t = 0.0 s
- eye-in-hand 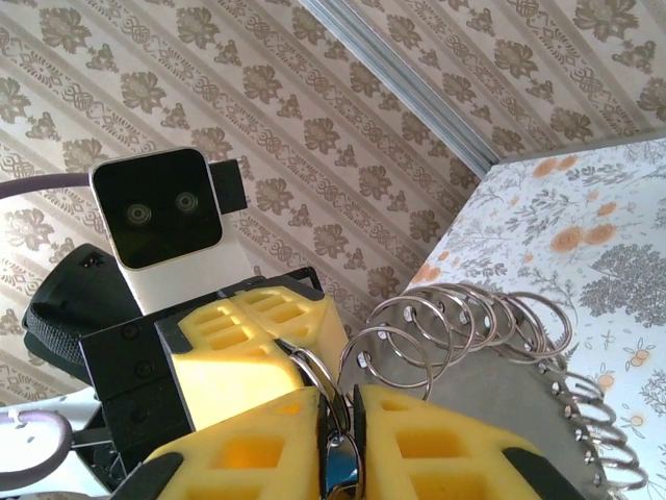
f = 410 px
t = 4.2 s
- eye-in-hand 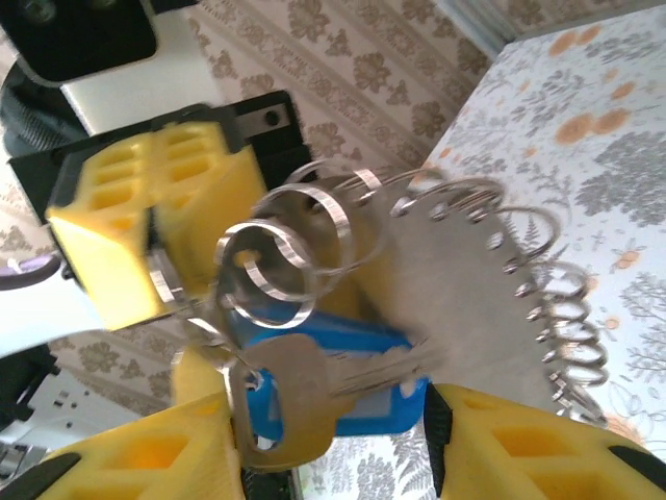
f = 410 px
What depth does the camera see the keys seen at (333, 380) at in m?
0.090
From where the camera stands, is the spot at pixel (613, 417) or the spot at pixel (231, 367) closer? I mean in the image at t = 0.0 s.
spot at pixel (231, 367)
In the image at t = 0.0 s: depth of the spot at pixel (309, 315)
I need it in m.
0.120
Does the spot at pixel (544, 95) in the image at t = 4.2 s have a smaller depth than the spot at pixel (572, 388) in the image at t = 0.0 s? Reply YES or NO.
NO
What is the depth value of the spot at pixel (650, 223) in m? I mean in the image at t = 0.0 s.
0.420
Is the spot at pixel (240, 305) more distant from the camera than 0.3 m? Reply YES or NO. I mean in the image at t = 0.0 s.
NO
